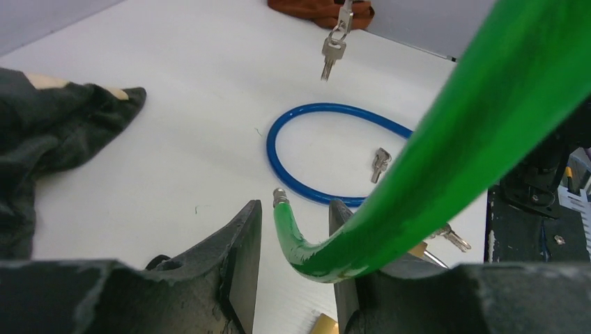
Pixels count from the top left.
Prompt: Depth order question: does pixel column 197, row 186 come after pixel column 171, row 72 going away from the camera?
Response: No.

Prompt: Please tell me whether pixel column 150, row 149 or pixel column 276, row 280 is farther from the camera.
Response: pixel column 150, row 149

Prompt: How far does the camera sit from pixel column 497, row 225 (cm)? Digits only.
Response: 36.0

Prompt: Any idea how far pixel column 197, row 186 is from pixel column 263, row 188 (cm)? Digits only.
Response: 7.5

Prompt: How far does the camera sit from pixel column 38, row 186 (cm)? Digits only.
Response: 31.8

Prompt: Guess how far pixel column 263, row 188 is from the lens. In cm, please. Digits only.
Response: 35.2

